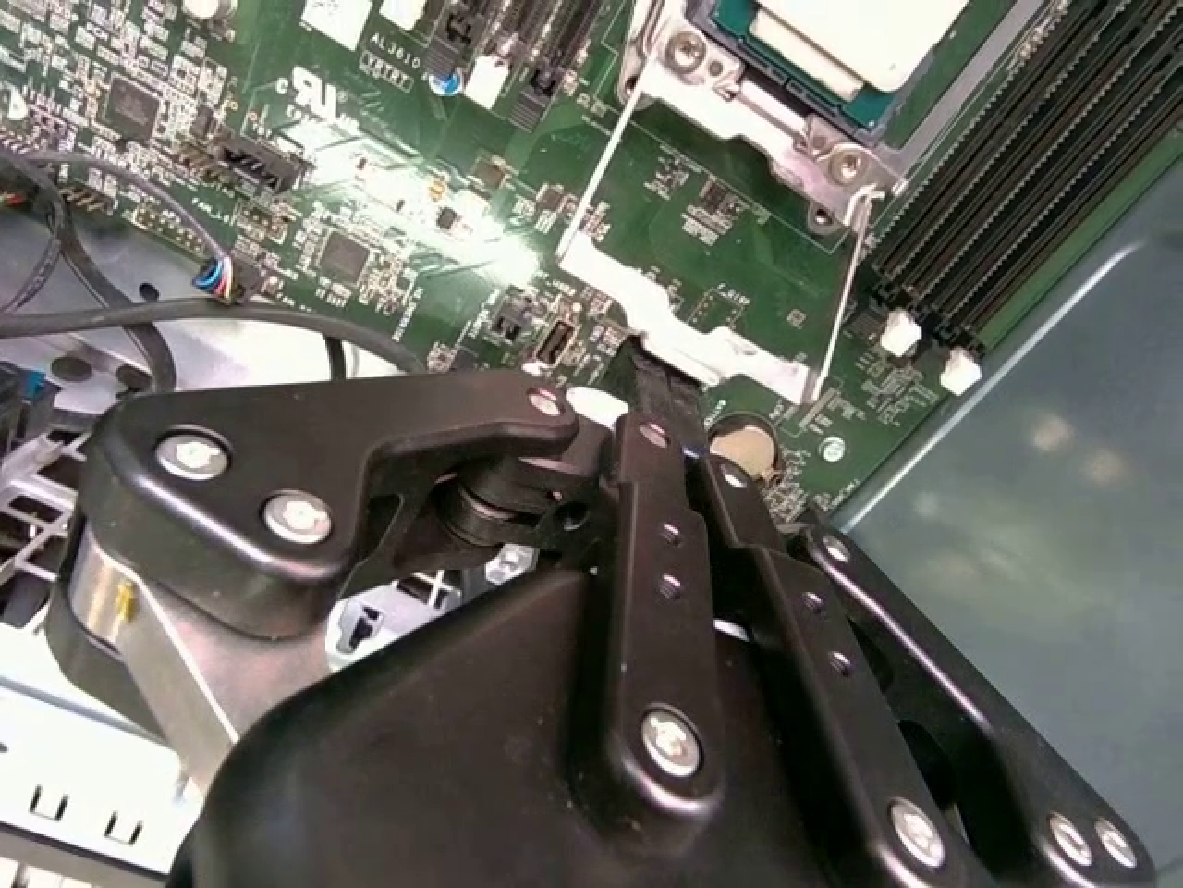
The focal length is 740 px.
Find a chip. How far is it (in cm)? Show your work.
Position in the image: (130, 111)
Endpoints: (105, 102), (157, 117)
Span in the image = √((157 - 105)² + (117 - 102)²) = 54 px
Actual span ≈ 1.2 cm
Distance = focal length · actual span / span in the image = 740 · 1.2 / 54 = 16.4 cm
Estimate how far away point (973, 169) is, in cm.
17.4
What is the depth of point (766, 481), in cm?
21.9
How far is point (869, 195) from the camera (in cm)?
17.6
